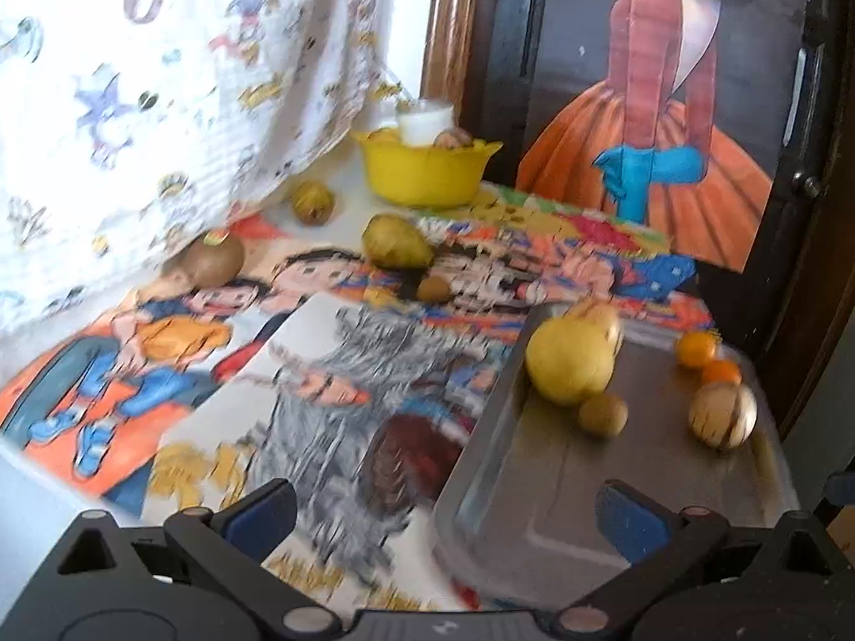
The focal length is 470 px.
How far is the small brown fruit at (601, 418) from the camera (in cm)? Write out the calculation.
Actual span ~ 2.9 cm
Endpoints: (593, 435), (613, 393)
Apparent span = sqrt((613 - 593)**2 + (435 - 393)**2) = 47 px
Depth = focal length * actual span / apparent span = 470 * 2.9 / 47 = 29.0 cm
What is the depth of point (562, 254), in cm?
53.7
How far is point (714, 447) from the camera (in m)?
0.280
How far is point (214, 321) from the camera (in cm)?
33.6
